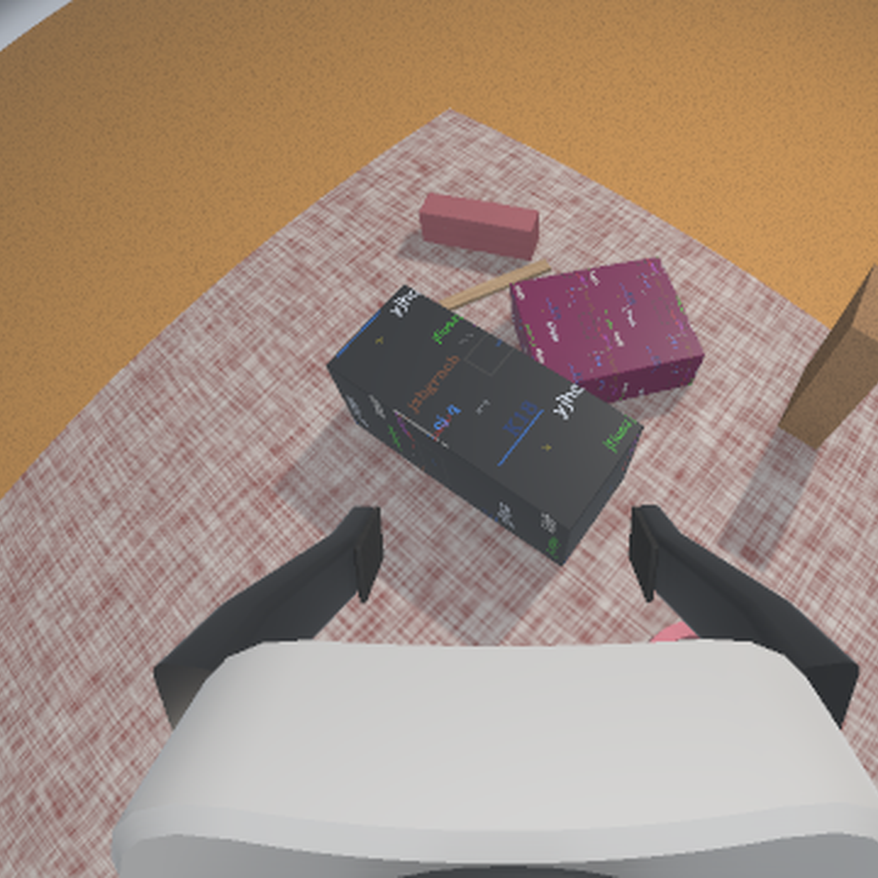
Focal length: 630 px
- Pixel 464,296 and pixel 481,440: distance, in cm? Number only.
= 24
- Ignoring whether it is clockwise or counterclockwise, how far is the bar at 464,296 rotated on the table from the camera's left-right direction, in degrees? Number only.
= 24
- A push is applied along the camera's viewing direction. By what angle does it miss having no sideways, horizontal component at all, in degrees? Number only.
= 26
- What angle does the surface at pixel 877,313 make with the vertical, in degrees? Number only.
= 90
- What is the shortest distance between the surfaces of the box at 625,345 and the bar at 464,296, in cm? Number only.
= 4
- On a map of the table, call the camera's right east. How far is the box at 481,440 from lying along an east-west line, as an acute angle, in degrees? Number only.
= 39
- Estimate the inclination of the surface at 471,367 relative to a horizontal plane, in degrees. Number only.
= 0
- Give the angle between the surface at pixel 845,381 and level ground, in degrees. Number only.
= 90
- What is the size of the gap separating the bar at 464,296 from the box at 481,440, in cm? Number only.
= 5
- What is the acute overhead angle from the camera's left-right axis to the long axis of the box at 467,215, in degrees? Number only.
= 19
